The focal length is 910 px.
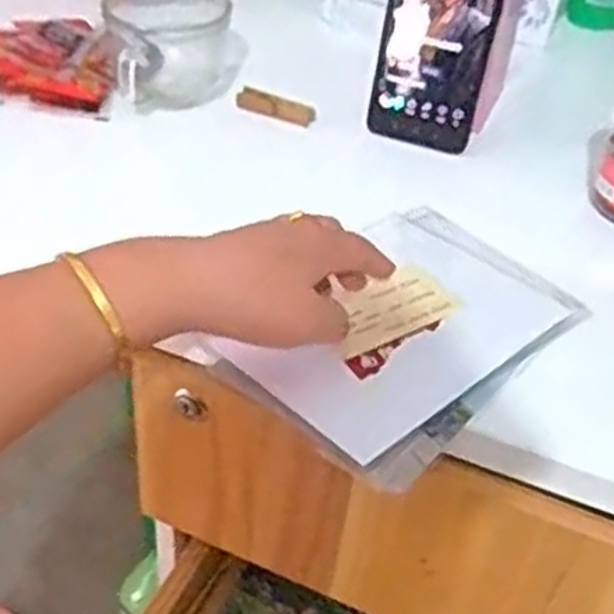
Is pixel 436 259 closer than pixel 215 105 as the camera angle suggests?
Yes

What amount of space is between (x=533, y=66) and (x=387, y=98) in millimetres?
178

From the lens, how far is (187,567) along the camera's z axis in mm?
643

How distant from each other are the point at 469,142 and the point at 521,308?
0.194 meters

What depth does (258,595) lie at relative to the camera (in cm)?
69.3

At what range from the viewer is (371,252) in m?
0.503

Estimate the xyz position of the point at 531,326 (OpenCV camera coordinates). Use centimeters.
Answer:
(13.0, 1.2, 53.6)

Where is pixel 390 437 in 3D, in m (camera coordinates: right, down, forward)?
(0.042, 0.066, 0.458)

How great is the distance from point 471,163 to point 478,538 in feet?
1.000

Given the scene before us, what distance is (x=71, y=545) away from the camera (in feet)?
4.165

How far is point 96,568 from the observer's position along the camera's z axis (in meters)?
1.296

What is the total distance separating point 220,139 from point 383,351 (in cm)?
29.1

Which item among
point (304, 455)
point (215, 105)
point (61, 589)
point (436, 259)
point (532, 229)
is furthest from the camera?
point (61, 589)

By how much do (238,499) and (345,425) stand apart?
0.140 metres

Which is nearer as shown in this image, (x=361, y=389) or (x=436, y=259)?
(x=361, y=389)

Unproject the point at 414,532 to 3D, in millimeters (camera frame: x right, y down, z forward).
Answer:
(61, 129, 515)

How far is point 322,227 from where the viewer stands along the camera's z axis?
496 mm

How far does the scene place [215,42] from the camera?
0.709 meters

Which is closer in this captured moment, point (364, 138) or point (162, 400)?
point (162, 400)

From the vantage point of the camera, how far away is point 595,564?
0.473 metres

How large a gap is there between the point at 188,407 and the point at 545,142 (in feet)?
1.163

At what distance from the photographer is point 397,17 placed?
2.178 feet

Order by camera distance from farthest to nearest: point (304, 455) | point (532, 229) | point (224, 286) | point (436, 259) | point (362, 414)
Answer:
point (532, 229), point (436, 259), point (304, 455), point (362, 414), point (224, 286)
